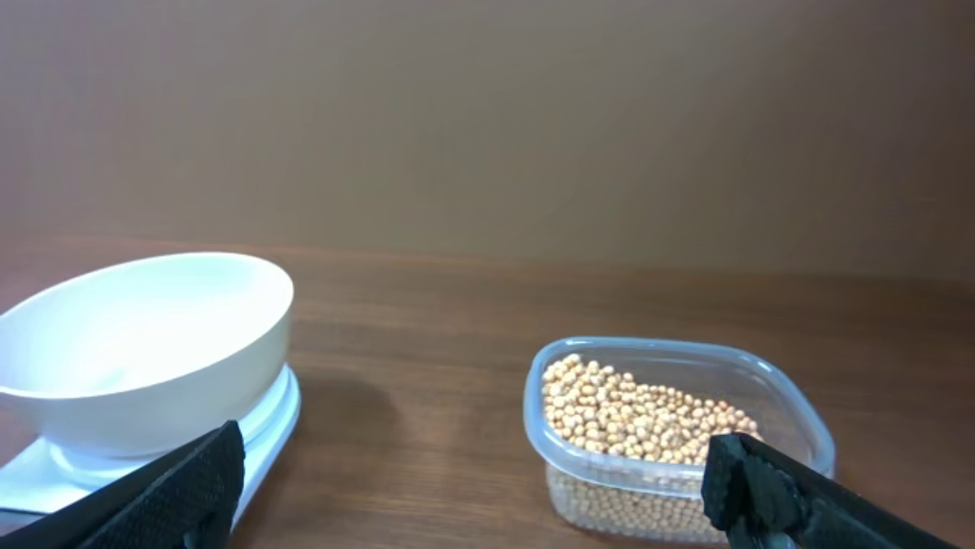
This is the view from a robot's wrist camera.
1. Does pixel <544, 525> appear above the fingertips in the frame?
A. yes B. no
B. no
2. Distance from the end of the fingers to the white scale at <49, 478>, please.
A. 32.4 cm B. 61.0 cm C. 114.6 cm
A. 32.4 cm
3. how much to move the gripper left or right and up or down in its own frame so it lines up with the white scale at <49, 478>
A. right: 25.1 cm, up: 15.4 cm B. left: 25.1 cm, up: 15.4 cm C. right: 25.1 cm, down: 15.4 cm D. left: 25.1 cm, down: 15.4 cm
D. left: 25.1 cm, down: 15.4 cm
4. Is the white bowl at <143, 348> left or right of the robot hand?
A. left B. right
A. left
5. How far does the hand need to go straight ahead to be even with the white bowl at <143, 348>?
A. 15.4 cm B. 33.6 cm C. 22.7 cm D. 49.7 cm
C. 22.7 cm
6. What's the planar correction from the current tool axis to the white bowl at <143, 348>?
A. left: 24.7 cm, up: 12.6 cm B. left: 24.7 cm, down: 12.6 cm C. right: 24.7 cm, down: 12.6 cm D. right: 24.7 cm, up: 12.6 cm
B. left: 24.7 cm, down: 12.6 cm
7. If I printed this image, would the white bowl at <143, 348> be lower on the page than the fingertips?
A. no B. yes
A. no
